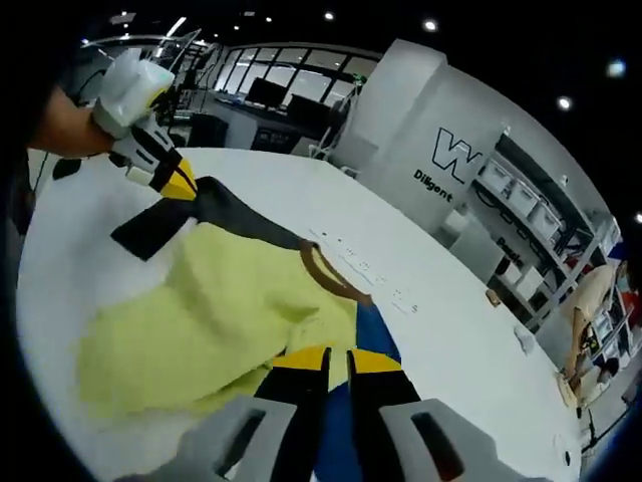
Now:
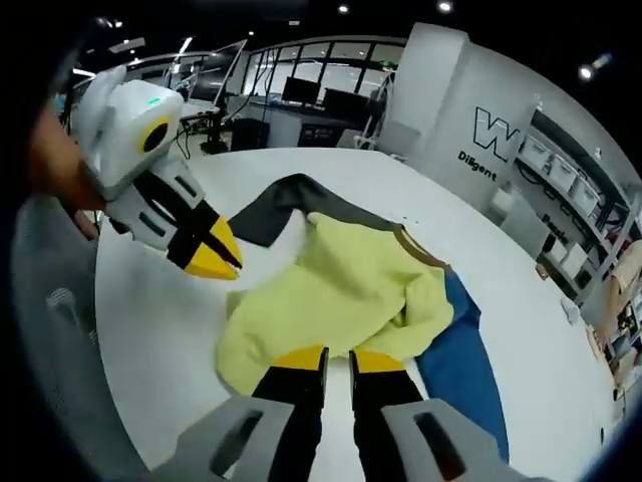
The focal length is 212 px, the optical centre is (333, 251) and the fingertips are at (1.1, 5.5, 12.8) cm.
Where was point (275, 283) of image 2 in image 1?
[136, 304]
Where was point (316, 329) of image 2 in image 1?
[165, 367]
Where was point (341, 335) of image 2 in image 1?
[188, 383]
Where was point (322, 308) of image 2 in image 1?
[175, 342]
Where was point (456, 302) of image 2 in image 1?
[370, 345]
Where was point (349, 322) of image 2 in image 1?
[202, 367]
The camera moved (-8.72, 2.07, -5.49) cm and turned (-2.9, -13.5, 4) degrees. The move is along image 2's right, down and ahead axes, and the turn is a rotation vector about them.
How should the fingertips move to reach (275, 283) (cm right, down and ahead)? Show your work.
In image 1: (136, 304)
Lens distortion: too large to triangulate
Depth by eye ≈ 23.3 cm
Right of the camera ≈ -6.6 cm
Down from the camera ≈ 3.6 cm
From the fingertips = (right, down, depth) − fingertips = (-6.6, 3.6, 23.3) − (1.1, 5.5, 12.8) = (-7.7, -1.9, 10.5) cm
Is that point where the fingertips would close? no
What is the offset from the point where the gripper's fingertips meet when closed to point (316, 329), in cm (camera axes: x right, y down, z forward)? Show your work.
In image 1: (165, 367)
Lens distortion: too large to triangulate
Depth by eye ≈ 19.0 cm
Right of the camera ≈ -1.6 cm
Down from the camera ≈ 7.4 cm
From the fingertips = (right, down, depth) − fingertips = (-1.6, 7.4, 19.0) − (1.1, 5.5, 12.8) = (-2.7, 1.9, 6.2) cm
Is that point where the fingertips would close? no
